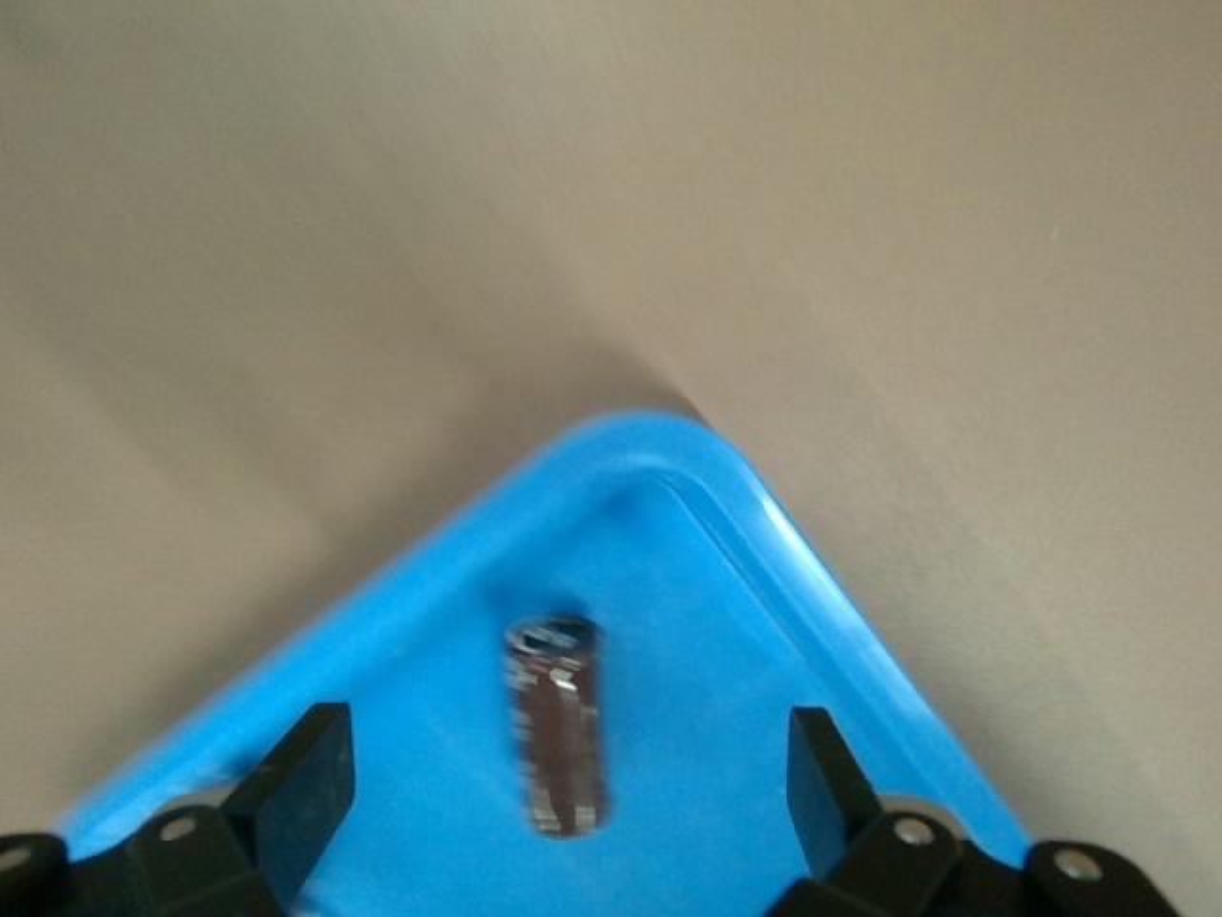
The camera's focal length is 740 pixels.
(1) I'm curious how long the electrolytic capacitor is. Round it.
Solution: My estimate is 6 cm.
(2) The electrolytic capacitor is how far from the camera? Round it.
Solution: I'd estimate 21 cm.
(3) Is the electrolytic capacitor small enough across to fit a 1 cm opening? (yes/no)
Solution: No.
